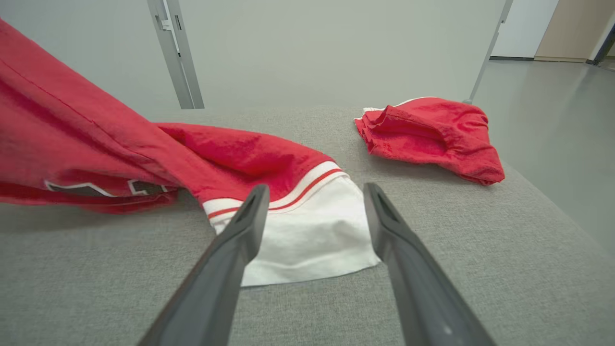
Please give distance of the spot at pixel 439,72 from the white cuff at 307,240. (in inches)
34.0 inches
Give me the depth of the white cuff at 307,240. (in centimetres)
18.6 centimetres
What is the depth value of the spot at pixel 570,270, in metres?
0.195 metres
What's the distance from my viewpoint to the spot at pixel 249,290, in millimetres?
175 millimetres
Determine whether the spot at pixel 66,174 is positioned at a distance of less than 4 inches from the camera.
No
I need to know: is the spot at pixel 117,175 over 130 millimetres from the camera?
Yes
